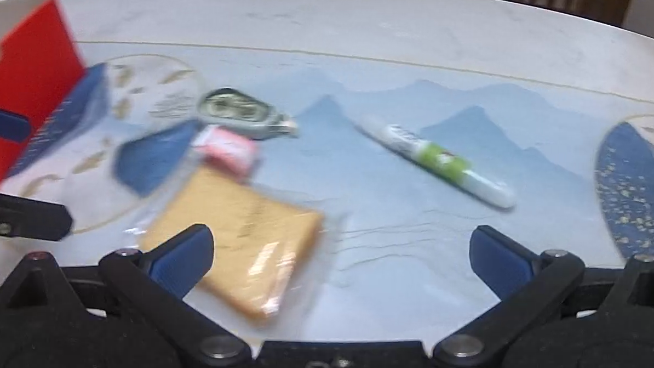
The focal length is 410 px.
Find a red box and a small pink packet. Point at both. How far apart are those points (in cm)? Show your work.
Red box: pixel (18, 88), depth: about 31.3 cm
Small pink packet: pixel (227, 148), depth: about 29.2 cm
Gap across the image: about 24.7 cm
Depth gap = 31.3 - 29.2 = 2.1 cm
Total distance = sqrt(gap across the image^2 + depth gap^2) = sqrt(24.7^2 + 2.1^2) = 24.8 cm
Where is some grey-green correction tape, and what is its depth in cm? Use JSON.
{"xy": [237, 107], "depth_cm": 34.2}
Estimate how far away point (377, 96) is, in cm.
37.0
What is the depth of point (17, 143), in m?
0.319
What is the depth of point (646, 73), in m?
0.400
